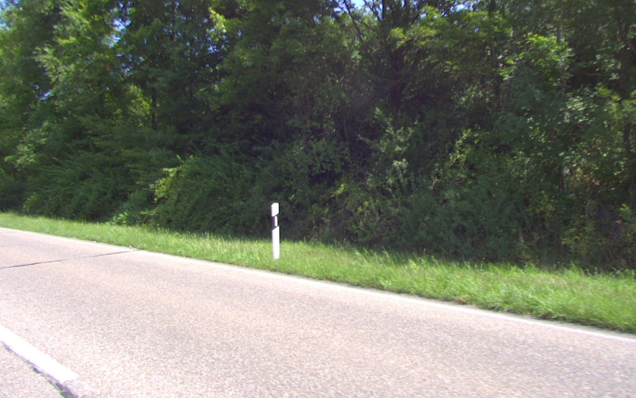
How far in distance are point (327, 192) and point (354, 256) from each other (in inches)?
161

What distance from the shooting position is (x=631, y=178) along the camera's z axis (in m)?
10.3

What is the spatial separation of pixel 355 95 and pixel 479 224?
5115 mm

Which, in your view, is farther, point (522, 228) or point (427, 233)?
point (427, 233)

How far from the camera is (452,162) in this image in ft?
41.6

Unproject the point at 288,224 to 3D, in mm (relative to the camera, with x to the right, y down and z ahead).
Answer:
(-927, 763, 14805)

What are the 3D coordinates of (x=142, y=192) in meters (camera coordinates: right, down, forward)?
(-7.15, -0.28, 19.34)

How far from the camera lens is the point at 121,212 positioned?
69.8 feet

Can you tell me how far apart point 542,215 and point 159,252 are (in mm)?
8698

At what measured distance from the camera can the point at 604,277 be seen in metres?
8.22

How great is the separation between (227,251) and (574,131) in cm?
806

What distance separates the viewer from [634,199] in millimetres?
10175

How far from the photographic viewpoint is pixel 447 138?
13.4m

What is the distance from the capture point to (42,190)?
25.9 m

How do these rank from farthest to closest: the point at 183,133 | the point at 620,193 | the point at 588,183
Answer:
the point at 183,133, the point at 620,193, the point at 588,183

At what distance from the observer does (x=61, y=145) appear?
25.3 metres

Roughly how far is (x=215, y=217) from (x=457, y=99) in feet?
29.2

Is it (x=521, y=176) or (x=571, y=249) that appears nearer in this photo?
(x=571, y=249)

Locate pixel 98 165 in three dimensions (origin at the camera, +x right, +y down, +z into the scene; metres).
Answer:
(-10.56, -1.58, 22.77)

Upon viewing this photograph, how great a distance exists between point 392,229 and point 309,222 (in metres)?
2.37

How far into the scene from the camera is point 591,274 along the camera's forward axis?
24.2ft

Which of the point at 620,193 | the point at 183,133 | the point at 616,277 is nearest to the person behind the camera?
the point at 616,277

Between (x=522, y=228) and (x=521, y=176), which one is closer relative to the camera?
(x=522, y=228)
